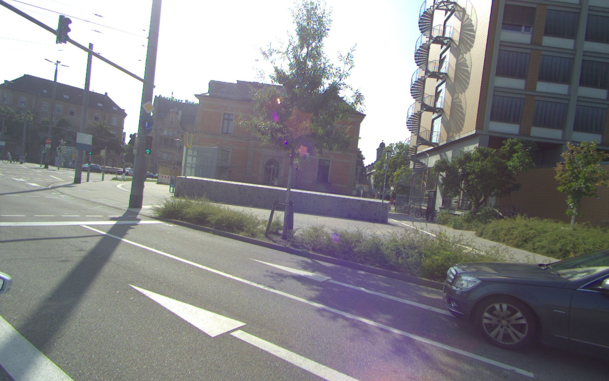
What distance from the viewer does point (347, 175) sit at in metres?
38.0

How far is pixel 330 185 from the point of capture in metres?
38.1

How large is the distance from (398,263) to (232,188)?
612 inches

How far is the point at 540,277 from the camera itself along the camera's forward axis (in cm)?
379

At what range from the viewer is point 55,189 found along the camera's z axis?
18.4 meters

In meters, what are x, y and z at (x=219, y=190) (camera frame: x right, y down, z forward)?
(-5.80, -0.56, 21.04)

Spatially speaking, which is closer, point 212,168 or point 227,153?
point 212,168

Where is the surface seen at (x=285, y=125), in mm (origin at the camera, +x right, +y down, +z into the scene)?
(-581, -2040, 9036)

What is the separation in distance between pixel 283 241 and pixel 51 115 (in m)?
92.1

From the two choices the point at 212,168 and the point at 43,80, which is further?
the point at 43,80

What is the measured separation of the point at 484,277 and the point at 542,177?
24.7 metres

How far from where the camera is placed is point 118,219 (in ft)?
33.9

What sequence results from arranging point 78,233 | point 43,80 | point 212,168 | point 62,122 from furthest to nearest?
1. point 43,80
2. point 62,122
3. point 212,168
4. point 78,233

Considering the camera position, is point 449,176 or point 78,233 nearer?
point 78,233

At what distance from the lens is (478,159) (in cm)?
2396

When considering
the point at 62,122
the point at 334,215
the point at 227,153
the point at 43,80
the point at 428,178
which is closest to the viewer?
the point at 334,215

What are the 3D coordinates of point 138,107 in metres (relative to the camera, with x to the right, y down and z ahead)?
(-7.19, -3.80, 13.48)

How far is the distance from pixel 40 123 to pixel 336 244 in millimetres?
93705

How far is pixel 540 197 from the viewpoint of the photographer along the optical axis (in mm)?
23464

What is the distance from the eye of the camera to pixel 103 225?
349 inches

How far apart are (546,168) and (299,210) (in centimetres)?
1864

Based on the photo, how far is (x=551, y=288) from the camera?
12.0 feet

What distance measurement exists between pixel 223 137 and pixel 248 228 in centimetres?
3070
